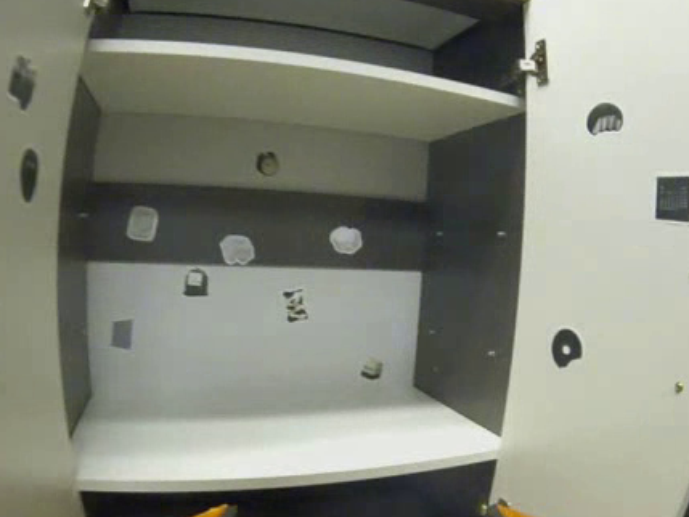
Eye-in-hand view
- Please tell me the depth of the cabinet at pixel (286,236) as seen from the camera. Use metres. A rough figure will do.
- It's 0.71 metres away.
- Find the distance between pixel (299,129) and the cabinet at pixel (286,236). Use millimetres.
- Around 178 millimetres.
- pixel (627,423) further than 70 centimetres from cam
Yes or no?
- no
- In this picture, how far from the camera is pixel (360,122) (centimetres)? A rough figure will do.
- Close to 69 centimetres.
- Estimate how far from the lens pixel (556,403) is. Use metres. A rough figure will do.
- Approximately 0.44 metres.
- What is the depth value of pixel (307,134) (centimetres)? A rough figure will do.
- Estimated at 72 centimetres.
